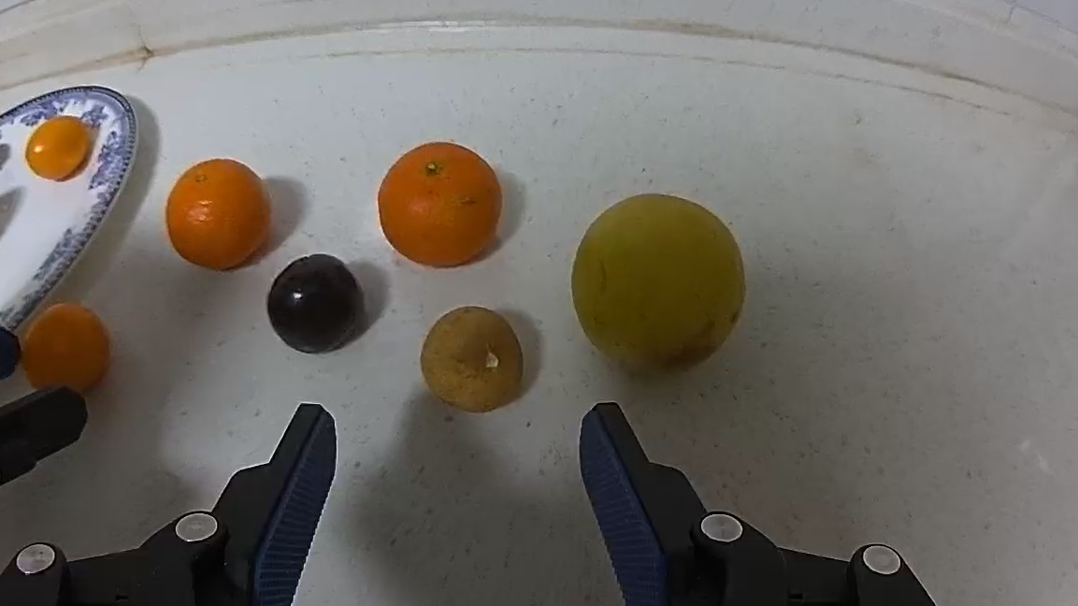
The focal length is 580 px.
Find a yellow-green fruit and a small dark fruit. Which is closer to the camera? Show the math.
Yellow-green fruit: at (659, 269), depth ≈ 13.7 cm
Small dark fruit: at (316, 303), depth ≈ 16.7 cm
Comparison: 13.7 < 16.7
Closer to the camera: yellow-green fruit
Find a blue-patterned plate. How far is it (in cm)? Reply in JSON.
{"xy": [40, 223], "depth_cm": 23.1}
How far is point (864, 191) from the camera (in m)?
0.20
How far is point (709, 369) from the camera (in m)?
0.16
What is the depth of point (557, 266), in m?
0.19
